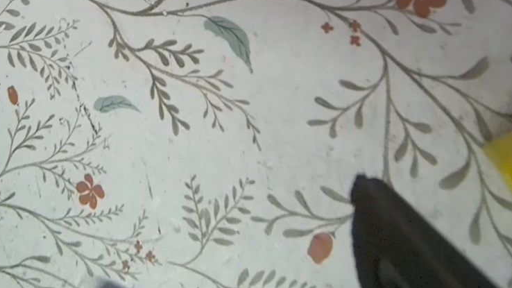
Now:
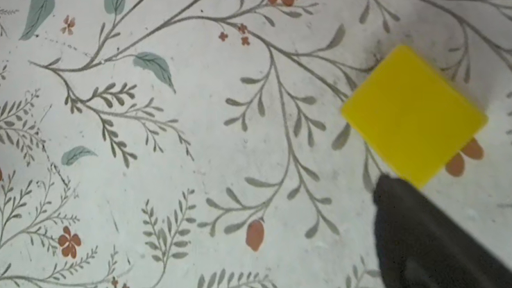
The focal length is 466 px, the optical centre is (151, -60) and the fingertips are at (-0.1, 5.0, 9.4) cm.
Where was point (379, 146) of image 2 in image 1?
out of view
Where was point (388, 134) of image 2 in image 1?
out of view
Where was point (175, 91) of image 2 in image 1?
[252, 70]
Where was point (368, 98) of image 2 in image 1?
out of view
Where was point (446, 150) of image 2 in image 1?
out of view
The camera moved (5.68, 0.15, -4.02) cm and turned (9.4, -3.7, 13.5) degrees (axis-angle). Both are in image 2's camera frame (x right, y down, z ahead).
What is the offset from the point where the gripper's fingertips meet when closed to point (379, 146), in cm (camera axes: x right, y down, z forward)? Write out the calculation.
Same point in image 1: out of view, so can't triangulate
Depth: about 14.5 cm
Right of the camera: about 7.1 cm
Down from the camera: about 6.0 cm
Offset = (right, down, depth) - fingertips = (7.1, 6.0, 14.5) - (-0.1, 5.0, 9.4) = (7.2, 1.0, 5.1) cm
Between the fingers? no
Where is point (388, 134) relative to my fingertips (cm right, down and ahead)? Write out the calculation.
Same point in image 1: out of view, so can't triangulate
Depth: about 14.4 cm
Right of the camera: about 7.3 cm
Down from the camera: about 5.6 cm
Offset = (right, down, depth) - fingertips = (7.3, 5.6, 14.4) - (-0.1, 5.0, 9.4) = (7.4, 0.6, 5.0) cm
Between the fingers? no
